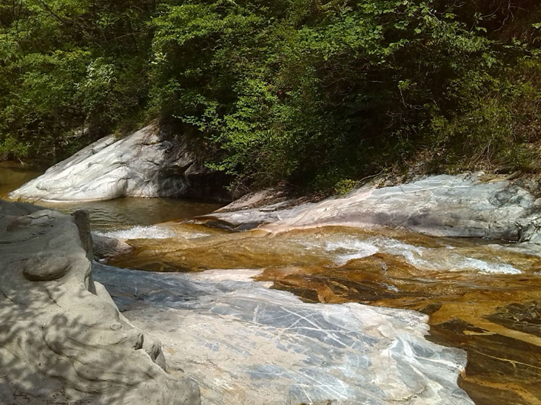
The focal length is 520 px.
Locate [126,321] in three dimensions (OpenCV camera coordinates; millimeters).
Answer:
(-899, 740, 3237)

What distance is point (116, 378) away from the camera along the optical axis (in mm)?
2685

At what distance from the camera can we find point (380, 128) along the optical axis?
1144 centimetres

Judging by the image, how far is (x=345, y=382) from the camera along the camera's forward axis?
12.1ft

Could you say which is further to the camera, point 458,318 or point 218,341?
point 458,318

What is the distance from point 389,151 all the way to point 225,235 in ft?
12.9

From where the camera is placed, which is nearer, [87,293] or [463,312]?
[87,293]

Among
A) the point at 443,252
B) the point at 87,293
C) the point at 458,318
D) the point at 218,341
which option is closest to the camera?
the point at 87,293

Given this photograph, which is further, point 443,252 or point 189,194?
point 189,194

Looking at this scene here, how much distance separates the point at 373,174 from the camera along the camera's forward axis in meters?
10.6

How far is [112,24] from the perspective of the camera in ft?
63.5

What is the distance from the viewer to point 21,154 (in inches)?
849

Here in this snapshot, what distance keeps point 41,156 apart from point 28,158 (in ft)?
2.32

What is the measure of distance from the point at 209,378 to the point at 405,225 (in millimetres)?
5784

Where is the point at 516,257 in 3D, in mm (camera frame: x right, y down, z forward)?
(3330, 747, 7011)

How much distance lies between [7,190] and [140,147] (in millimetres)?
4541

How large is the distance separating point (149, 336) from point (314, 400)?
3.81 ft

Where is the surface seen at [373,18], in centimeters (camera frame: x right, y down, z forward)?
(206, -368, 1039)

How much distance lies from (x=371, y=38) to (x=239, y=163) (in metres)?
5.00

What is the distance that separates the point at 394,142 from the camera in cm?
1079

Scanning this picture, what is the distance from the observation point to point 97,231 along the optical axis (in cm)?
989

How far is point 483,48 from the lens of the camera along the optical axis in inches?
389

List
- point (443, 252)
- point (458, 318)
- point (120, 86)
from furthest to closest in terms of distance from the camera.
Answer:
point (120, 86), point (443, 252), point (458, 318)
